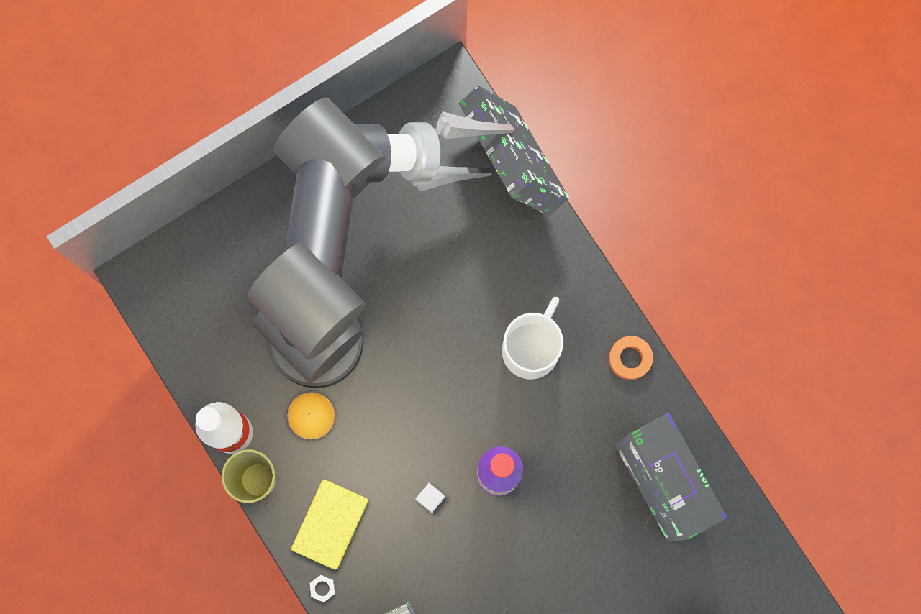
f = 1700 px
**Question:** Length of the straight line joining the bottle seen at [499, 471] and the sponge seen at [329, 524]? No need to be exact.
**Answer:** around 0.3 meters

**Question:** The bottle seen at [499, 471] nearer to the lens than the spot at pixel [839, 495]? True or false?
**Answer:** true

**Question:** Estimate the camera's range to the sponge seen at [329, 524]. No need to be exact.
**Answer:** around 2.4 meters

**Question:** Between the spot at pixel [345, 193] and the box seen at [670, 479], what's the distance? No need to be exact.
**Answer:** around 0.6 meters

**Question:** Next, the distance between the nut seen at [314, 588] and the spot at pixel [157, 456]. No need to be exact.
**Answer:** around 1.0 meters

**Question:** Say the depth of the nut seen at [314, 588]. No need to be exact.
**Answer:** around 2.3 meters

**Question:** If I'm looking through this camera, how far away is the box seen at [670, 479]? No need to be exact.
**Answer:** around 2.2 meters

